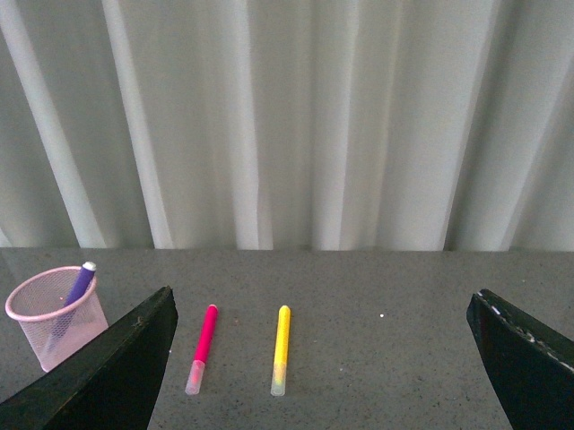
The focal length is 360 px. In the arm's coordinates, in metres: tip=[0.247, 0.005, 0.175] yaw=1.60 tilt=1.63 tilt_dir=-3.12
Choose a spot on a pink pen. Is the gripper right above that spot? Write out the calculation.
Pink pen: at (194, 381)
Where the gripper would land: below the image
Error right in the image ~ -0.121 m
Error up in the image ~ 0.199 m
Image right, in the arm's axes = (cos(yaw), sin(yaw)) = (cos(1.60), sin(1.60)) = (-0.029, 1.000)
Image up, in the arm's axes = (-sin(yaw), cos(yaw)) = (-1.000, -0.029)
Move = error right * image right + error up * image up = -0.121 * (-0.029, 1.000) + 0.199 * (-1.000, -0.029) = (-0.195, -0.127) m
Target = tip + move = (0.247, 0.005) + (-0.195, -0.127) = (0.052, -0.122) m
Distance to move = sqrt((-0.195)**2 + (-0.127)**2) = 0.233 m
Lined up (within 0.02 m)? 0.233 >= 0.02, so no
